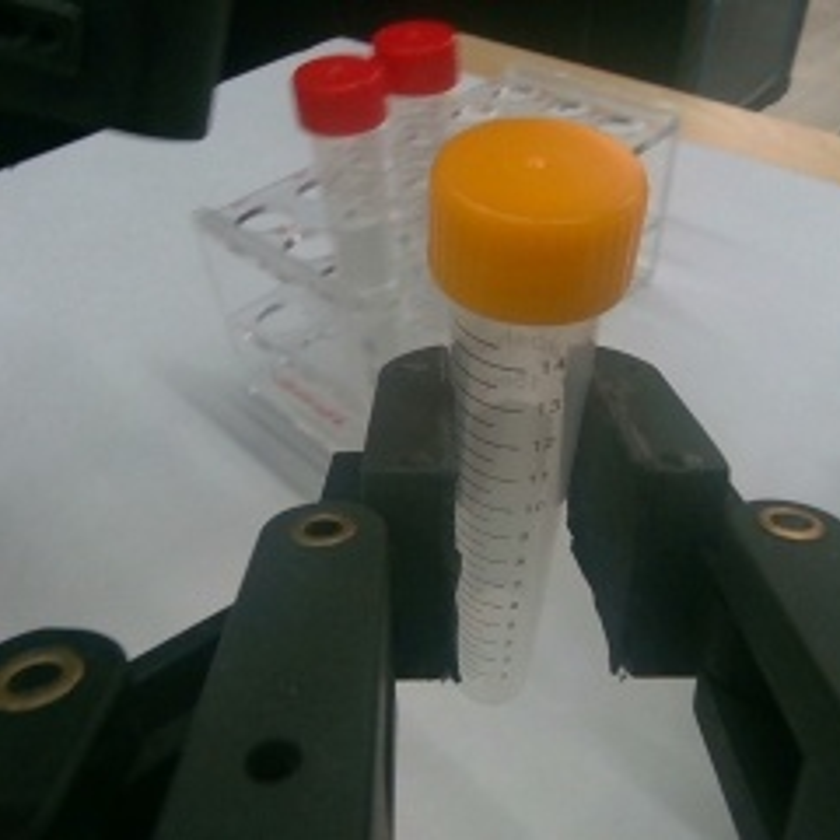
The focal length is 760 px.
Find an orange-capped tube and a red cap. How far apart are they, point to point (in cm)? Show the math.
Orange-capped tube: pixel (537, 180), depth: about 6.4 cm
Red cap: pixel (414, 43), depth: about 17.8 cm
Difference in the image plane: about 7.1 cm
Depth difference = 17.8 - 6.4 = 11.4 cm
Straight-line distance = sqrt(difference in the image plane^2 + depth difference^2) = sqrt(7.1^2 + 11.4^2) = 13.4 cm
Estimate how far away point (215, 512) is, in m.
0.24
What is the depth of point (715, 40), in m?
1.50
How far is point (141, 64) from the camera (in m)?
0.11
